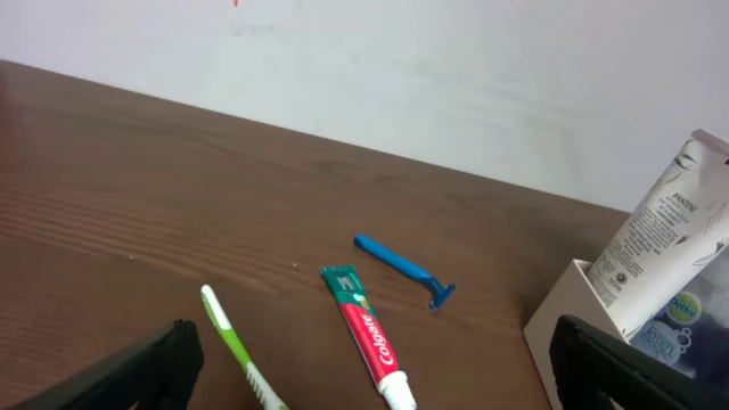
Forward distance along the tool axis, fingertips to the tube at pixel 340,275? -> The tube at pixel 340,275 is 20.2 cm ahead.
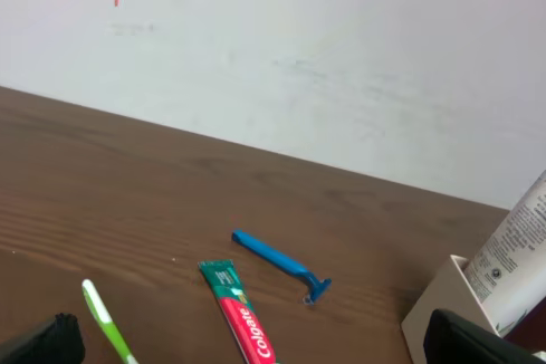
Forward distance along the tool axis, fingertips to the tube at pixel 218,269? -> The tube at pixel 218,269 is 20.2 cm ahead.
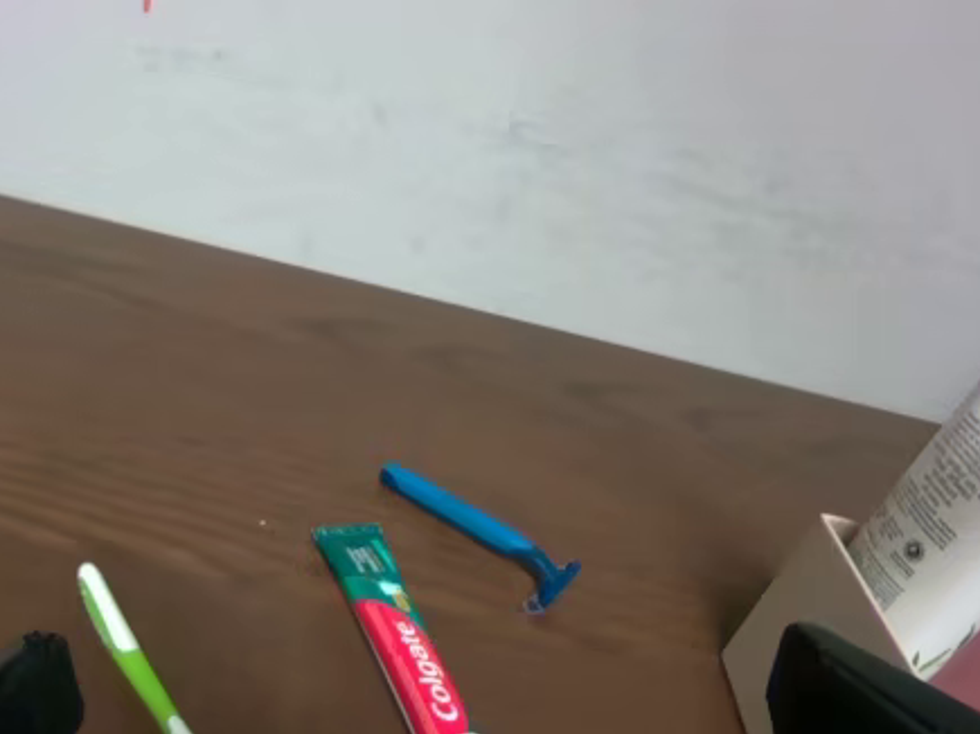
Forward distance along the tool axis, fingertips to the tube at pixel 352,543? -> The tube at pixel 352,543 is 20.2 cm ahead.
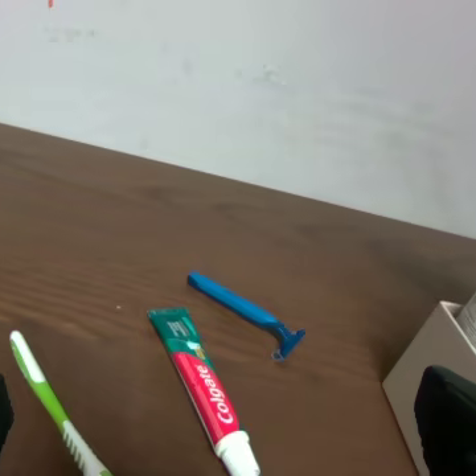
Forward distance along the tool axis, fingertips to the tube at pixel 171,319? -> The tube at pixel 171,319 is 20.2 cm ahead.
